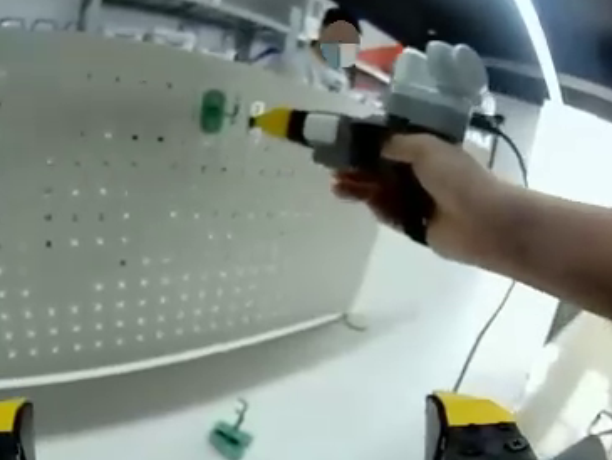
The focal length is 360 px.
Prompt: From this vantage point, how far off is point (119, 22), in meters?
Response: 2.037 m or so.

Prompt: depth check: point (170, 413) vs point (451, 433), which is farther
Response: I'd go with point (170, 413).

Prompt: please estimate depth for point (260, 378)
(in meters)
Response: It's 0.448 m away.

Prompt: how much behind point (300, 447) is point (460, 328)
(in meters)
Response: 0.394 m behind.

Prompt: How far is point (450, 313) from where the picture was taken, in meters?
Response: Maybe 0.814 m.

